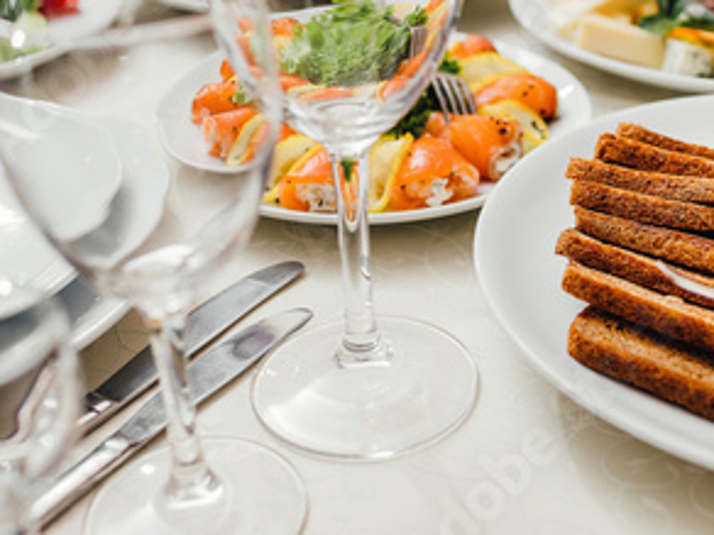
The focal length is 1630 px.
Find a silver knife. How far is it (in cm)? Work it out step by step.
Position in the image: (194, 340)
Opposite edges: (79, 421), (299, 262)
Apparent size = sqrt((299 - 79)**2 + (421 - 262)**2) = 271 px
Actual size ~ 10.0 cm
Depth = focal length * actual size / apparent size = 1630 * 10.0 / 271 = 60.1 cm
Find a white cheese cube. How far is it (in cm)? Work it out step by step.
Position in the image: (619, 40)
Opposite edges: (575, 25), (661, 54)
Apparent size = sqrt((661 - 575)**2 + (54 - 25)**2) = 91 px
Actual size ~ 4.4 cm
Depth = focal length * actual size / apparent size = 1630 * 4.4 / 91 = 78.8 cm
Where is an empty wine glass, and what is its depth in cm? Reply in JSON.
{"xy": [345, 81], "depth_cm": 52.2}
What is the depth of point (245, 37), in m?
0.492
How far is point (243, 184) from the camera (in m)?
0.488
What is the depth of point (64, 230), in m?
0.478
